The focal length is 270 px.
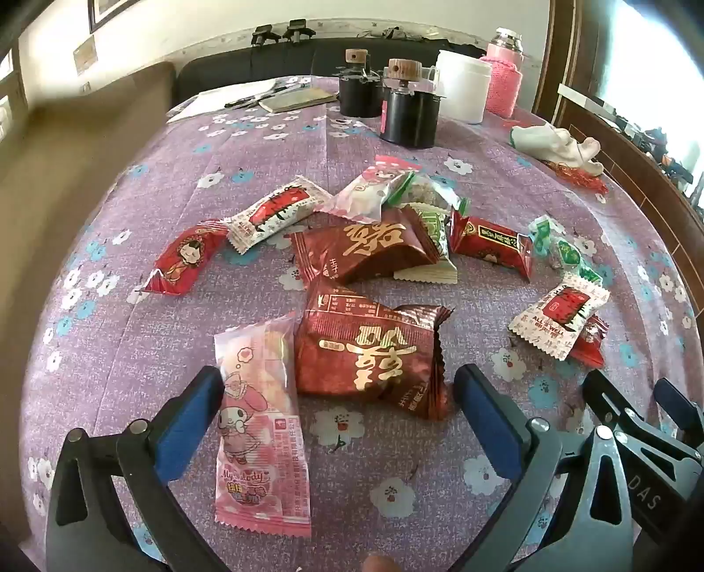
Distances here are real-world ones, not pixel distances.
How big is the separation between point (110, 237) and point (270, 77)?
137.5cm

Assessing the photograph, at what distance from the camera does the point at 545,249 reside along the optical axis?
148 millimetres

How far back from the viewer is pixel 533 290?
13.9 centimetres

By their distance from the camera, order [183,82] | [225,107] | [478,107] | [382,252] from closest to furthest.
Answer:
[382,252] < [478,107] < [225,107] < [183,82]

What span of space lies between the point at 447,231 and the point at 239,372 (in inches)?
5.17

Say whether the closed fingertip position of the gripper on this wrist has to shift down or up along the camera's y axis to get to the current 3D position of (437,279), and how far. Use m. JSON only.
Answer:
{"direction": "up", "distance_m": 0.040}

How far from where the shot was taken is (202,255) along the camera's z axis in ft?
0.478

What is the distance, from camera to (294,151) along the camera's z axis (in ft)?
0.763

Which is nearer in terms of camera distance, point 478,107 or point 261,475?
point 261,475

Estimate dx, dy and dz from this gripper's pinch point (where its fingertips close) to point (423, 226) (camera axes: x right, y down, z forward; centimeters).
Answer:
(4.8, -7.0, 1.3)

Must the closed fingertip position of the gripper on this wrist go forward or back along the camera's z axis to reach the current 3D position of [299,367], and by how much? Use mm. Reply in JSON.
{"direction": "back", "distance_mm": 23}

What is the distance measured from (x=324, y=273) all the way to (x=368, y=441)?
0.079m

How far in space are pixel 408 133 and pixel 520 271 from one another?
0.168 metres

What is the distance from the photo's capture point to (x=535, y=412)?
3.80 inches

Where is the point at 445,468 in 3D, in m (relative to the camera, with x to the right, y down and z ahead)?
(0.044, 0.073, 0.087)

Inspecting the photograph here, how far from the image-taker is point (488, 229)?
0.480 ft

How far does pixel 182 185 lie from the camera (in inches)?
8.24

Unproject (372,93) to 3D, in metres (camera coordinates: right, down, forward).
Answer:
(0.042, -0.248, 0.276)

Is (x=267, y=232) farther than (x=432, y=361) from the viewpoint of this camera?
Yes

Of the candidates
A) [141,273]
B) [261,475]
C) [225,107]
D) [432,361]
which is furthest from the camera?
[225,107]

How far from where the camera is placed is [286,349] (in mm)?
107

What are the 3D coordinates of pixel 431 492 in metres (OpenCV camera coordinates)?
(0.037, 0.081, 0.082)

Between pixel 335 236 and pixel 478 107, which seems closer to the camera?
pixel 335 236

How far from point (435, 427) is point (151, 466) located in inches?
4.12

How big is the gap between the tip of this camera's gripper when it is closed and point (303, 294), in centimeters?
3.8

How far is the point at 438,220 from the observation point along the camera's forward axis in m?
0.146

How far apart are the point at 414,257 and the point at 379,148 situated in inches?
6.07
